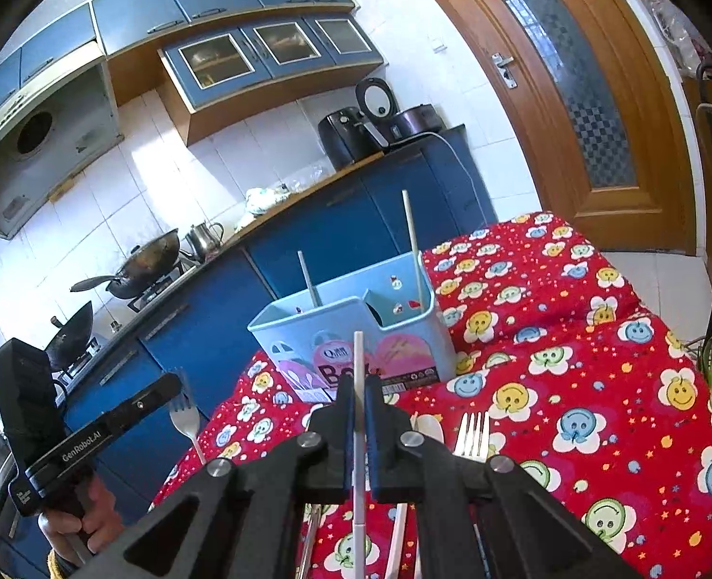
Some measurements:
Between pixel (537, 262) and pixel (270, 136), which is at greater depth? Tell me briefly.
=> Pixel (270, 136), it's more distant.
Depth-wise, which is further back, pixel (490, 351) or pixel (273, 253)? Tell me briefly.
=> Pixel (273, 253), I'd say.
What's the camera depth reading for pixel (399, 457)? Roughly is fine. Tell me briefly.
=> I'd estimate 3 inches.
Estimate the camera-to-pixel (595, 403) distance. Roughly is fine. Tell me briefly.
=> Pixel (595, 403) sits about 5 inches away.
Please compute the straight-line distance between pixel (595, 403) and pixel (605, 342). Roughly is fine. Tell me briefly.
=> roughly 2 inches
